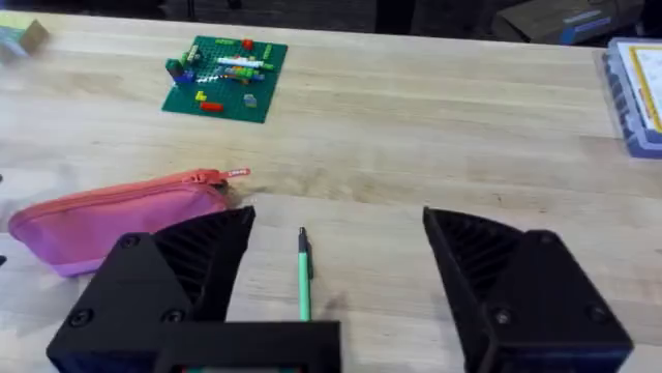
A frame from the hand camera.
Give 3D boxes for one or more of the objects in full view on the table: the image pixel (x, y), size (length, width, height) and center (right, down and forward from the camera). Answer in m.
pink zipper pouch: [72, 234], [0.248, 0.053, 0.097], [-0.214, 0.040, 0.444] m

